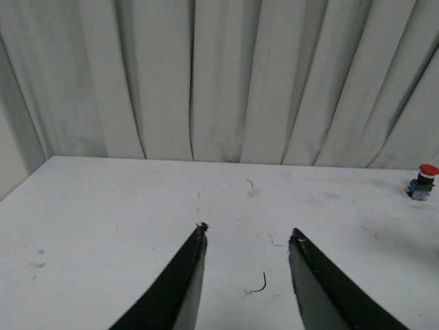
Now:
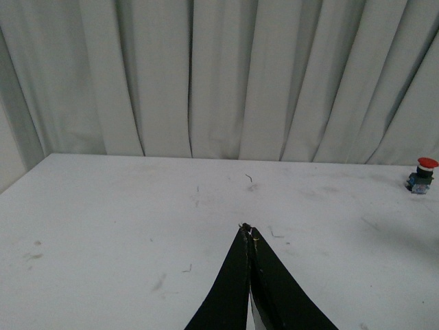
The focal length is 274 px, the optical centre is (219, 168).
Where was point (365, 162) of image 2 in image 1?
[367, 166]
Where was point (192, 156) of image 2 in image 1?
[193, 159]
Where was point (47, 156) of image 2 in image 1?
[49, 159]
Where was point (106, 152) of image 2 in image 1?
[107, 155]
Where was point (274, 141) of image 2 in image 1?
[275, 145]
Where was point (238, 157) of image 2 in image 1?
[239, 161]
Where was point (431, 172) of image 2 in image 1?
[432, 180]
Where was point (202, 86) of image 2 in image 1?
[203, 91]
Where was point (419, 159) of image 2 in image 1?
[420, 166]
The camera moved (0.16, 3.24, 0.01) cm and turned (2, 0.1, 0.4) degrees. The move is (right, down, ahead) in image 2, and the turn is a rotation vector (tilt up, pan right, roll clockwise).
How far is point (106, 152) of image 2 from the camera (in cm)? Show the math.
Same point in image 1: (107, 155)
Lens distortion: small
Corrected for the turn = (107, 155) rotated by (-2, -0.1, -0.4) degrees = (106, 165)
Parallax in y = 165 - 152 = 13 px
Pixels from centre = 165 - 168 = -3 px
Depth = (focal length * move down - pixels from centre * move ahead) / parallax = (274 * 3.24 - (-3) * 0.01) / 13 = (887.76 - (-0.03)) / 13 = 887.79 / 13 = 68.3 cm
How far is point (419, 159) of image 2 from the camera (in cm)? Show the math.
Same point in image 1: (420, 166)
Lens distortion: small
Corrected for the turn = (420, 166) rotated by (-2, -0.1, -0.4) degrees = (419, 174)
Parallax in y = 174 - 159 = 15 px
Pixels from centre = 174 - 168 = 6 px
Depth = (focal length * move down - pixels from centre * move ahead) / parallax = (274 * 3.24 - 6 * 0.01) / 15 = (887.76 - 0.06) / 15 = 887.7 / 15 = 59.2 cm
